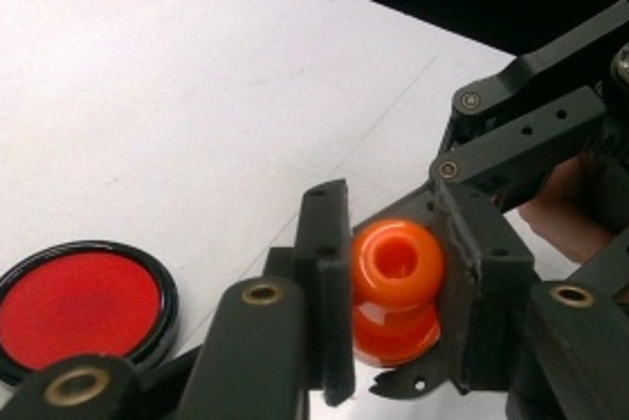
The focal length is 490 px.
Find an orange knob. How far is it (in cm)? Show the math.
Pixel: (394, 250)
Endpoints: (398, 221), (398, 362)
Apparent size = 362 - 221 = 141 px
Actual size ≈ 3.0 cm
Distance = focal length * actual size / apparent size = 490 * 3.0 / 141 = 10.4 cm
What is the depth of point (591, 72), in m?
0.14
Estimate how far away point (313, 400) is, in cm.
19.0
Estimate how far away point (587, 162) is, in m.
0.17
